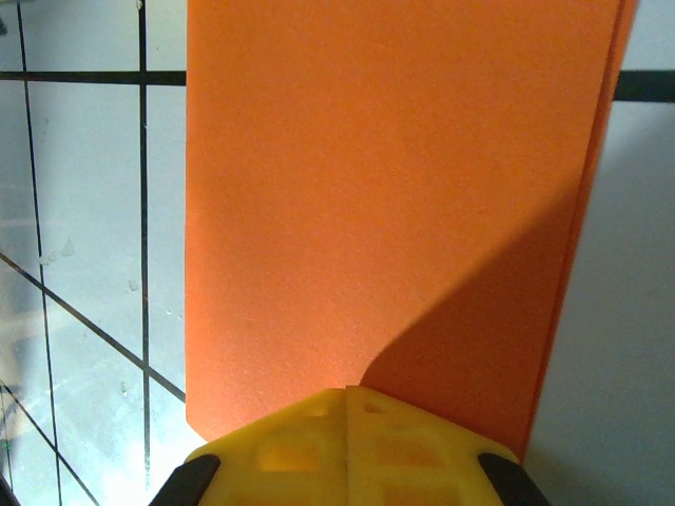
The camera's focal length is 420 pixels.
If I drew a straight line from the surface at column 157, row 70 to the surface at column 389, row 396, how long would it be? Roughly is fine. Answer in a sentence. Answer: They're about 11 cm apart.
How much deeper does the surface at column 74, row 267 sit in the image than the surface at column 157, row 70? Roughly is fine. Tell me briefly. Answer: Something like 6 cm.
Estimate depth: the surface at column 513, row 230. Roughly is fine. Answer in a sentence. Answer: The surface at column 513, row 230 sits about 7 cm away.
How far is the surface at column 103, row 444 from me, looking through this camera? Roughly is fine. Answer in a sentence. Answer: I'd estimate 19 cm.
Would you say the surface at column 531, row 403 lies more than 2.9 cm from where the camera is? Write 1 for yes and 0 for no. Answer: 1
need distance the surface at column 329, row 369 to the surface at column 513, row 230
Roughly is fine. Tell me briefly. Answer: Roughly 5 cm in a straight line.
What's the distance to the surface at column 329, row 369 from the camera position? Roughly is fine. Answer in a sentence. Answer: It's 10 cm away.
